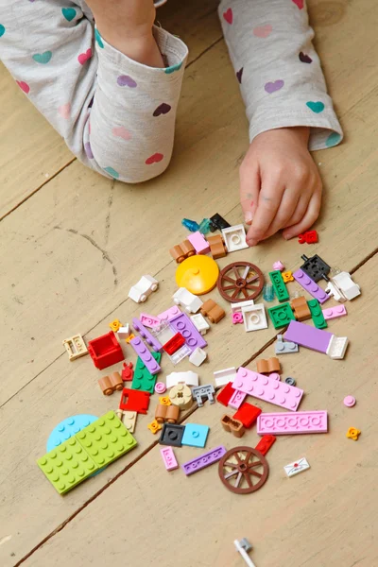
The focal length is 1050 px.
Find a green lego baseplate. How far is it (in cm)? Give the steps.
Pixel: (86, 453)
Edges: (47, 477), (125, 427)
Apparent size = sqrt((125 - 47)^2 + (477 - 427)^2) = 93 px
Real size ≈ 6.2 cm
Distance = focal length * real size / apparent size = 1050 * 6.2 / 93 = 70.0 cm
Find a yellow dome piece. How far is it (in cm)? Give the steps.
Pixel: (197, 274)
Edges: (176, 278), (218, 270)
Apparent size = sqrt((218 - 176)^2 + (278 - 270)^2) = 43 px
Real size ≈ 3.1 cm
Distance = focal length * real size / apparent size = 1050 * 3.1 / 43 = 75.7 cm
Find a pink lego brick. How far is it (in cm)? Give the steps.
Pixel: (267, 388)
Edges: (236, 377), (300, 401)
Apparent size = sqrt((300 - 236)^2 + (401 - 377)^2) = 68 px
Real size ≈ 4.6 cm
Distance = focal length * real size / apparent size = 1050 * 4.6 / 68 = 71.0 cm
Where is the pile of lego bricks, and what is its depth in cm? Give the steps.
Pixel: (191, 345)
Edges: (49, 478), (347, 274)
Apparent size = sqrt((347 - 49)^2 + (478 - 274)^2) = 361 px
Real size ≈ 24.7 cm
Distance = focal length * real size / apparent size = 1050 * 24.7 / 361 = 71.8 cm
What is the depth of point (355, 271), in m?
0.741
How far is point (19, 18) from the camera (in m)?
0.784
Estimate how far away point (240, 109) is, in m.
0.825
